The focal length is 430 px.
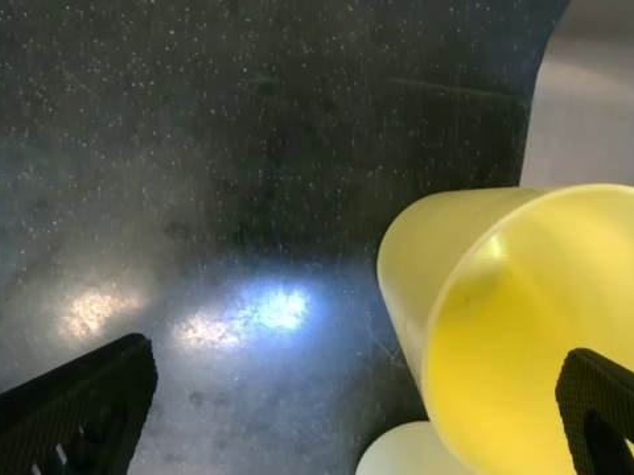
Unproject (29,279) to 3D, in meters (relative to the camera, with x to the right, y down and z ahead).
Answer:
(-0.106, 0.015, 0.161)

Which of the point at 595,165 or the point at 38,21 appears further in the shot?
the point at 595,165

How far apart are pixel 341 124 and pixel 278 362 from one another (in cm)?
10.1

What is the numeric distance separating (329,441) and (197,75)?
0.161 meters

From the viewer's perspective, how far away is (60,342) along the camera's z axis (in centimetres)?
16.6

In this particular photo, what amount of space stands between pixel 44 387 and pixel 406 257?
9.9 cm

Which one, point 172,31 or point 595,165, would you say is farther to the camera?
point 595,165

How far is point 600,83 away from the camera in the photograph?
0.600ft

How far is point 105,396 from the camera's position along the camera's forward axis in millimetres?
78

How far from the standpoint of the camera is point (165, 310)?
6.69 inches

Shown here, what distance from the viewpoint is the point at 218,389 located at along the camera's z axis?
0.178m

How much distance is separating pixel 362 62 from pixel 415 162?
4.5cm

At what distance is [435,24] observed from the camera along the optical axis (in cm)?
16.9

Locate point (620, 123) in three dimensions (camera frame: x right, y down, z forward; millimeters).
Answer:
(139, -52, 189)

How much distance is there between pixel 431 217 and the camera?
5.49 inches

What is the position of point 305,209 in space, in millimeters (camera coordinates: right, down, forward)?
(-4, -11, 172)

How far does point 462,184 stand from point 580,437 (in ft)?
0.380

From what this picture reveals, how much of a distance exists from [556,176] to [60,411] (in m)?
0.198

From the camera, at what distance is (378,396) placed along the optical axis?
19.0cm

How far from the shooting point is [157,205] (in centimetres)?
16.4
